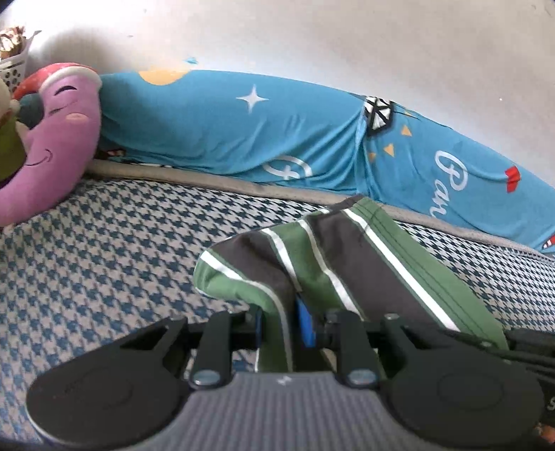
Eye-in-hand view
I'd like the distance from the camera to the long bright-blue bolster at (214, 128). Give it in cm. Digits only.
40.4
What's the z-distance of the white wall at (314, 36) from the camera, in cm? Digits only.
38.4
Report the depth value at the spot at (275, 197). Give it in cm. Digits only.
40.7
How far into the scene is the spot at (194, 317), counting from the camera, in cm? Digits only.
23.0
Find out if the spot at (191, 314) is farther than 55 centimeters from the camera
no
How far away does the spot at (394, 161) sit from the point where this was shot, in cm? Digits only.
39.6
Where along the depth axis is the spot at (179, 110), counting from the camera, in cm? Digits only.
39.6
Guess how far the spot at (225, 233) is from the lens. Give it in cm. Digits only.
32.6
